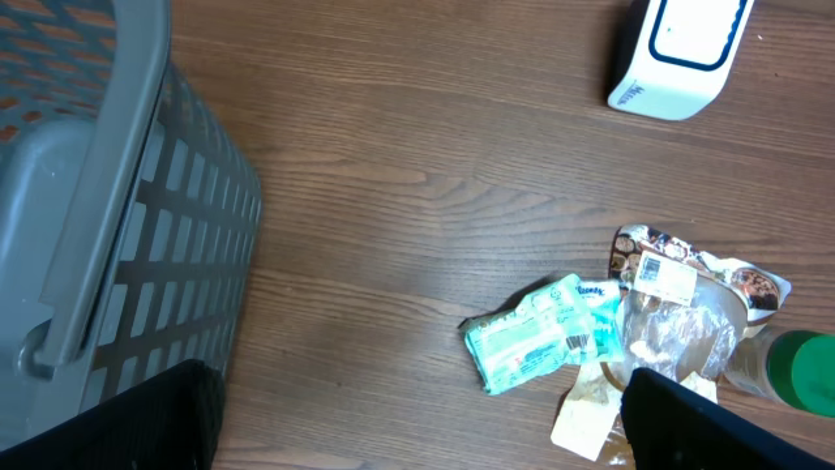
[request] How far is the small bottle from my fingertips?
[reply] About 15.9 inches
[request] How far to the left or right of where the gripper is pointing is the grey basket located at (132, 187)?
[reply] Left: 4.1 inches
[request] I'm trying to aim at the white barcode scanner — tell me the sideways and up/down shift.
[reply] Right: 9.3 inches, then up: 2.8 inches
